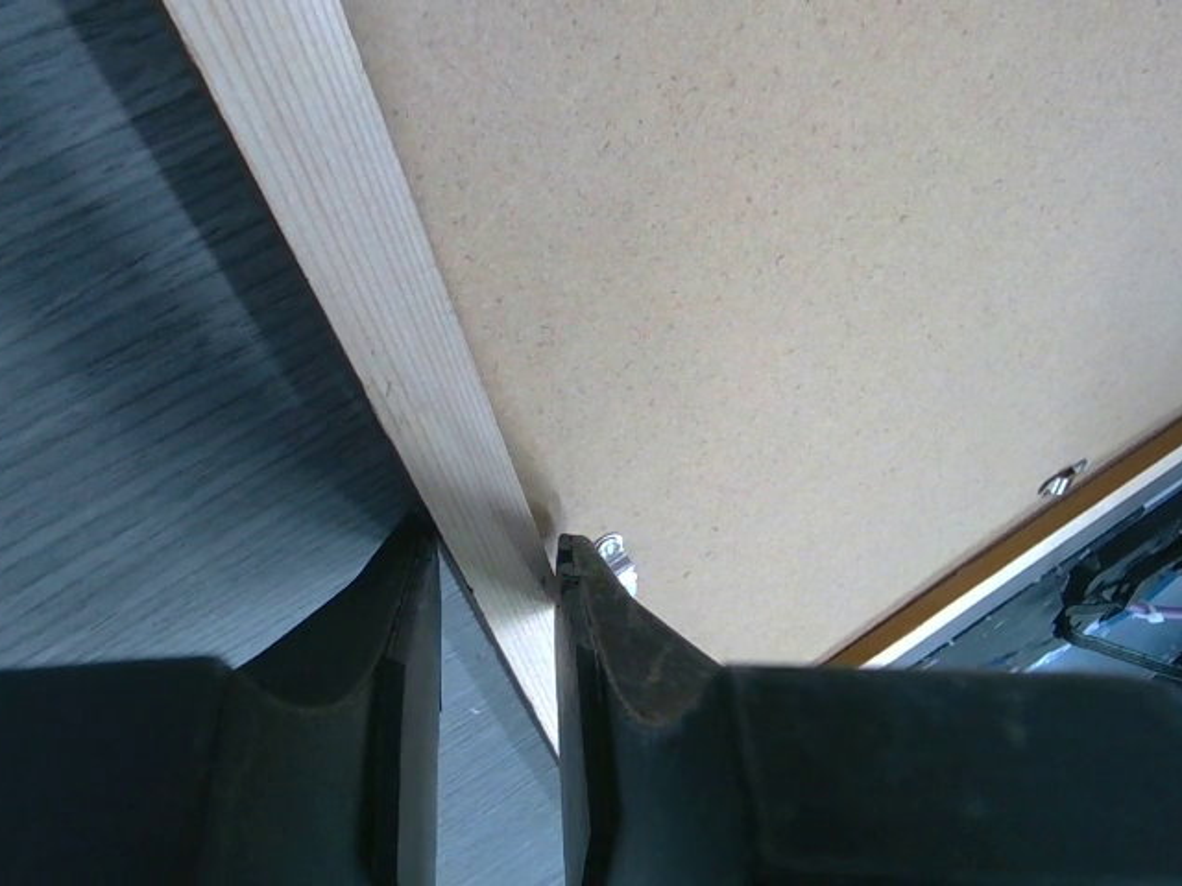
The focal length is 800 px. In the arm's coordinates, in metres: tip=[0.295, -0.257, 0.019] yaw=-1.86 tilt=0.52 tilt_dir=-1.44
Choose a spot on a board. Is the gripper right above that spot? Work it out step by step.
Board: pixel (844, 239)
Where the gripper would land: (501, 542)
Error right in the image ≈ 0.072 m
Error up in the image ≈ 0.045 m
Image right, in the arm's axes = (cos(yaw), sin(yaw)) = (cos(-1.86), sin(-1.86)) = (-0.285, -0.958)
Image up, in the arm's axes = (-sin(yaw), cos(yaw)) = (0.958, -0.285)
Move = error right × image right + error up × image up = 0.072 × (-0.285, -0.958) + 0.045 × (0.958, -0.285) = (0.023, -0.082) m
Goal = tip + move = (0.295, -0.257) + (0.023, -0.082) = (0.318, -0.339) m
Distance to move = √(0.023² + (-0.082)²) = 0.085 m
Lined up (within 0.02 m)? 0.085 ≥ 0.02, so no
